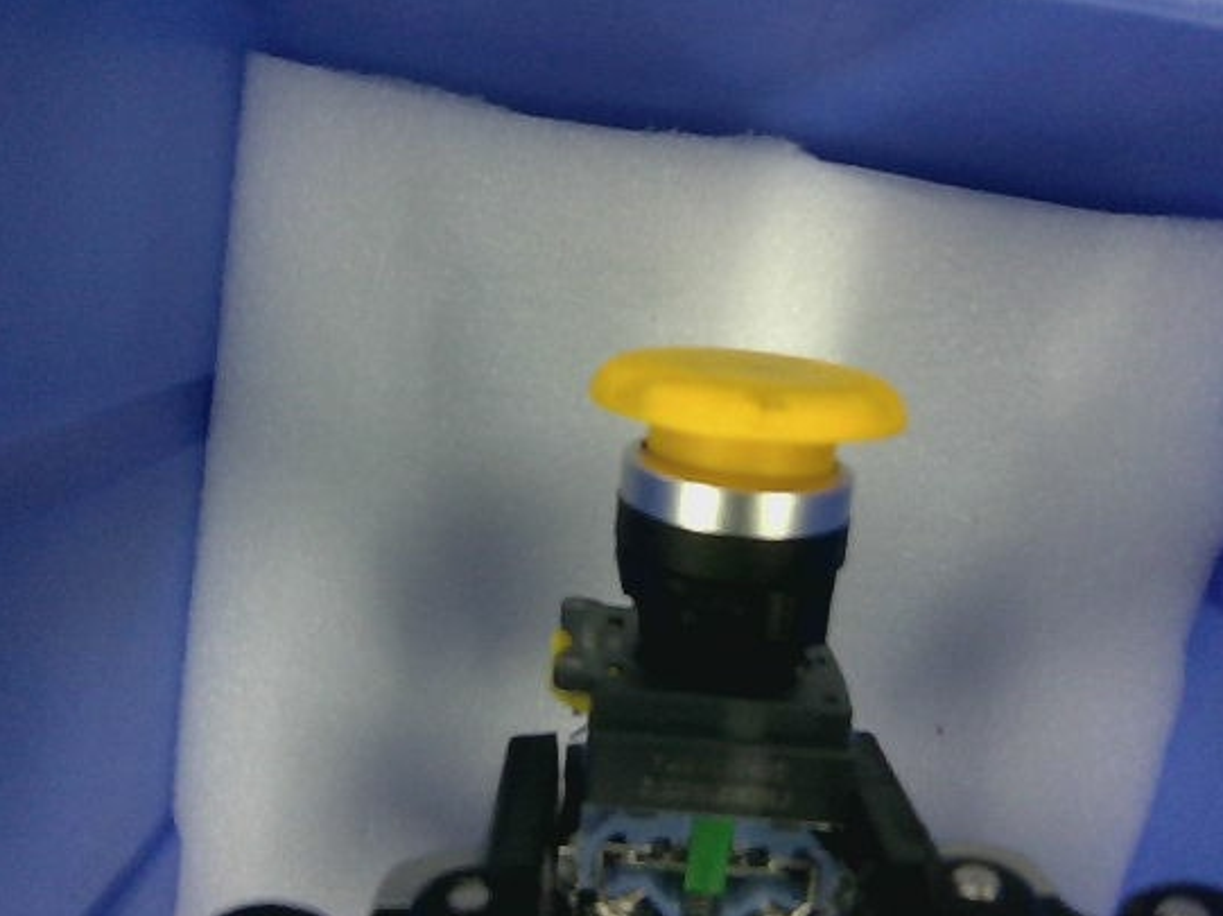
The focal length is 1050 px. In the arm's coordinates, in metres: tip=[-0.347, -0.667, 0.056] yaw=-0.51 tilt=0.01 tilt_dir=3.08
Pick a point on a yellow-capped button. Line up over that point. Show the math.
Yellow-capped button: pixel (731, 415)
Going straight down, the gripper lands at: (690, 797)
Error right in the image ≈ 0.004 m
Error up in the image ≈ 0.062 m
Image right, in the arm's axes = (cos(yaw), sin(yaw)) = (cos(-0.51), sin(-0.51)) = (0.873, -0.488)
Image up, in the arm's axes = (-sin(yaw), cos(yaw)) = (0.488, 0.873)
Move = error right * image right + error up * image up = 0.004 * (0.873, -0.488) + 0.062 * (0.488, 0.873) = (0.034, 0.052) m
New position = tip + move = (-0.347, -0.667) + (0.034, 0.052) = (-0.313, -0.615) m
Length of the move = sqrt(0.034^2 + 0.052^2) = 0.062 m
Lined up already (within 0.02 m)? 0.062 >= 0.02, so no
